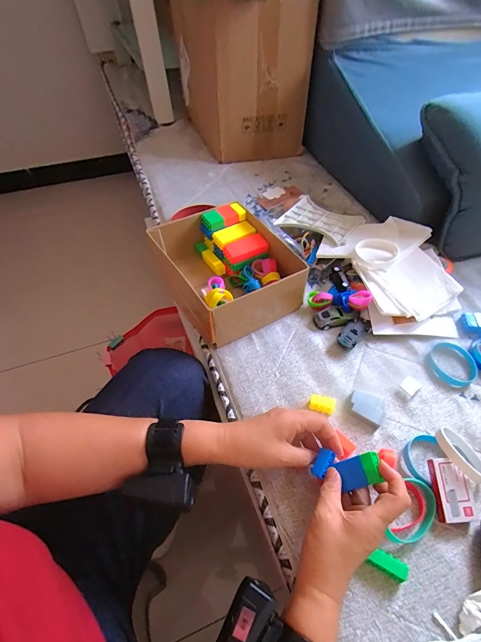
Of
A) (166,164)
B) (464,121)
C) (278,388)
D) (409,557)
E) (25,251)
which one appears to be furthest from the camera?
(25,251)

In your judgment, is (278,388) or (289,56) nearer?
(278,388)

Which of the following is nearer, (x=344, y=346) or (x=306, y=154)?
(x=344, y=346)

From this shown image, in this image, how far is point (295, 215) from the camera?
0.702m

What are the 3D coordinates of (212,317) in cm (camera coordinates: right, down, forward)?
(-3.4, 0.0, 47.3)

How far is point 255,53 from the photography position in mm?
780

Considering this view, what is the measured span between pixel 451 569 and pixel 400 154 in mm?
677

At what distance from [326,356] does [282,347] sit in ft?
0.217

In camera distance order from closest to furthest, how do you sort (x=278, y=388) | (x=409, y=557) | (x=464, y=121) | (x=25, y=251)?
(x=409, y=557) < (x=278, y=388) < (x=464, y=121) < (x=25, y=251)

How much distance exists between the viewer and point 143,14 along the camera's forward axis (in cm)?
95.3

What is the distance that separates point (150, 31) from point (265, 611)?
1.173 m

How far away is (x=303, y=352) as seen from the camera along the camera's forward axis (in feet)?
1.669

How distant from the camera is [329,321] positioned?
530 mm

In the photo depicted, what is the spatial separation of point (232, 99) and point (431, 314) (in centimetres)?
62.5

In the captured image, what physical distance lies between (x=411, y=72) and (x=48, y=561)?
102.5 cm

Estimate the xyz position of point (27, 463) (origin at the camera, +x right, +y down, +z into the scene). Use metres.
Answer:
(-0.191, 0.132, 0.317)

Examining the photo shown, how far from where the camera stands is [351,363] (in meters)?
0.494

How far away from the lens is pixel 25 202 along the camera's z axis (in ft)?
5.640

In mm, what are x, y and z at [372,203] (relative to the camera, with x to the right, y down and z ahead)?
(293, -248, 786)

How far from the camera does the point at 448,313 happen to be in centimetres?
54.2

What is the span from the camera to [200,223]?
628 millimetres

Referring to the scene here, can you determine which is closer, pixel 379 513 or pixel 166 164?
pixel 379 513

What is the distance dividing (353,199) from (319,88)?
250mm
